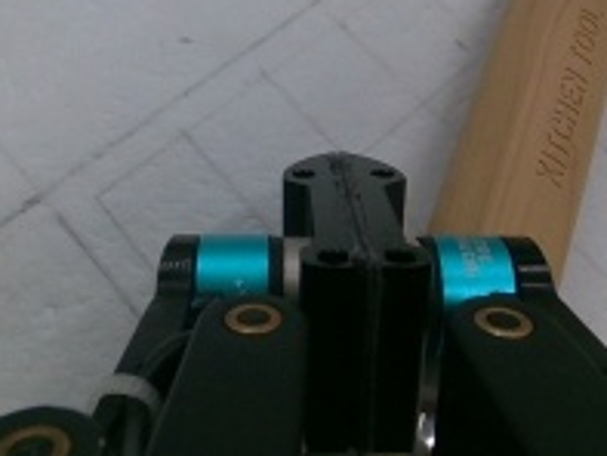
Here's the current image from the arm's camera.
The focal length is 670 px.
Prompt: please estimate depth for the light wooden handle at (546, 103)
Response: 0.113 metres

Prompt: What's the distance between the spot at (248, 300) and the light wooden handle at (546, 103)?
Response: 0.067 metres

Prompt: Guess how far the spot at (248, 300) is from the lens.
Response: 0.075 metres

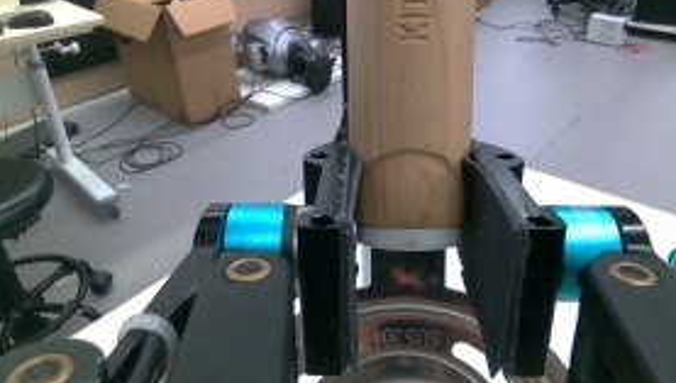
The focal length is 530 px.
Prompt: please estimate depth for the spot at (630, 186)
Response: 1.785 metres

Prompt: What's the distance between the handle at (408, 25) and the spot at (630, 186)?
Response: 1.968 metres

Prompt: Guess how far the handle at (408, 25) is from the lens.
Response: 0.089 metres

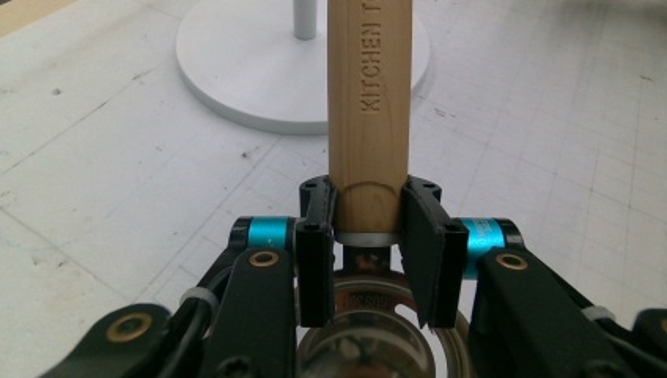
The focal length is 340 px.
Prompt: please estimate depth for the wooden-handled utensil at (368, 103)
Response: 0.087 metres

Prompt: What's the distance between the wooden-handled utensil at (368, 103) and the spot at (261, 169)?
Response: 0.147 metres

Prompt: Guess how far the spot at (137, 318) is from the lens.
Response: 0.054 metres

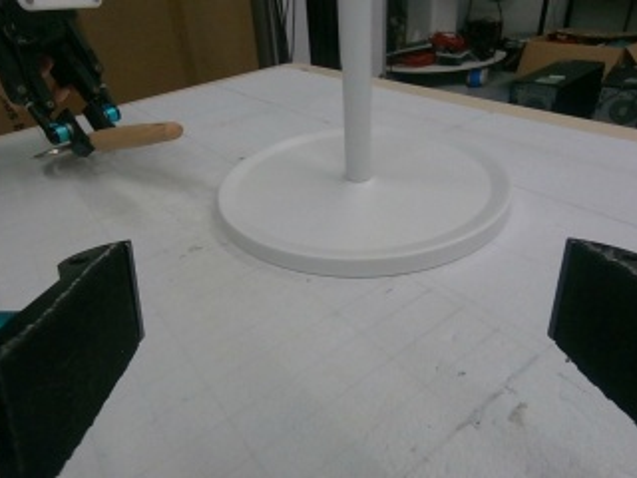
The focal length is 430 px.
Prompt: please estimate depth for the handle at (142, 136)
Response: 0.342 metres

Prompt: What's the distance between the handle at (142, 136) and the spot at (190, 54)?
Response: 1.740 metres

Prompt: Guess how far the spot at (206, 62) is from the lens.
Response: 1.924 metres

